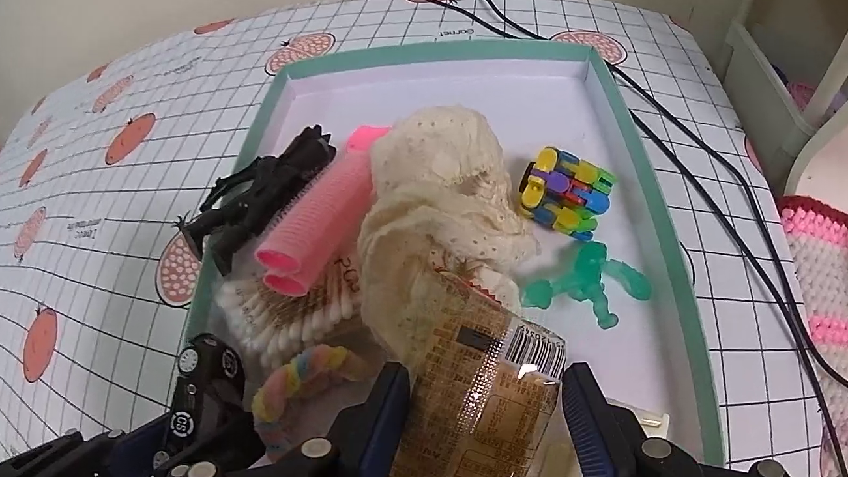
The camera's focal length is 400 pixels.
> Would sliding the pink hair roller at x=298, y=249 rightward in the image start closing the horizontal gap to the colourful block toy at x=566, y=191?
Yes.
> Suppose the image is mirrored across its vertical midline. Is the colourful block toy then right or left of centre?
Left.
